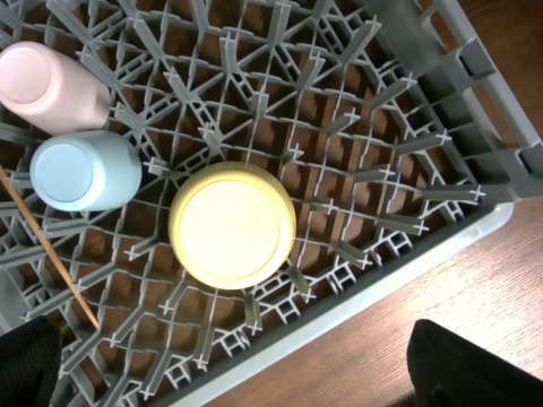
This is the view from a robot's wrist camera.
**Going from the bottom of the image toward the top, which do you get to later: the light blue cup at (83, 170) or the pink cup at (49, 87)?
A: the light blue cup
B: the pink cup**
B

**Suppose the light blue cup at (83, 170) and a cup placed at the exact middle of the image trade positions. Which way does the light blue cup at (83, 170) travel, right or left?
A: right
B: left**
A

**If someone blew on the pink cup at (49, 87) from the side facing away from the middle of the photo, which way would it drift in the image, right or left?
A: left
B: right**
B

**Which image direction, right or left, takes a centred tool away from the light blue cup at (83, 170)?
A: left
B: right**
B

